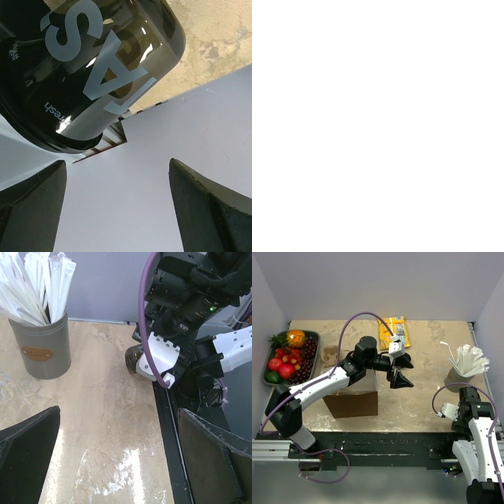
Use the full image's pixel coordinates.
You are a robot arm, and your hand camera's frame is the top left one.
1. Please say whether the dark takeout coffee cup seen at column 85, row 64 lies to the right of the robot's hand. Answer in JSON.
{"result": false}
